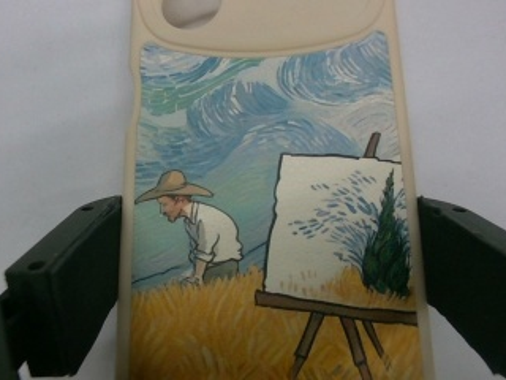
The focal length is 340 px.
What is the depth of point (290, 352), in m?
0.075
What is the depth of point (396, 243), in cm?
7.9
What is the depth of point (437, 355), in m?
0.087
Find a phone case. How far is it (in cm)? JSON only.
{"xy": [272, 288], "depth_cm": 7.7}
